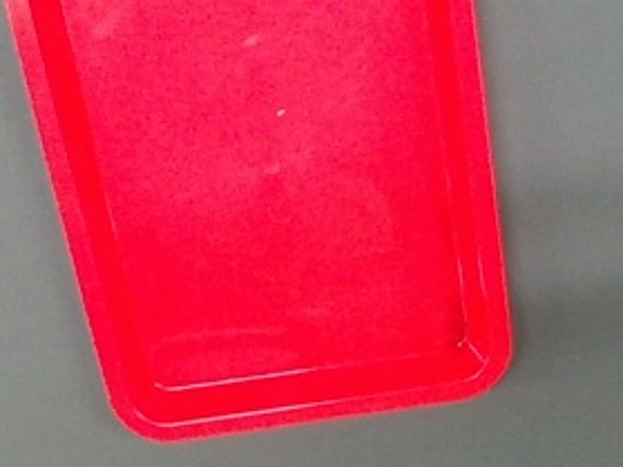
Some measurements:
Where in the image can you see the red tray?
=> x=269, y=137
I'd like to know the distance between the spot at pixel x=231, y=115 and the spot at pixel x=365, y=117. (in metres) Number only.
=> 0.083
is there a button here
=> no
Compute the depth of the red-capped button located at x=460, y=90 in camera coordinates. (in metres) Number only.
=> not in this picture
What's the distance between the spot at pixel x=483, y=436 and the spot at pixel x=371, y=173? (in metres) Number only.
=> 0.204
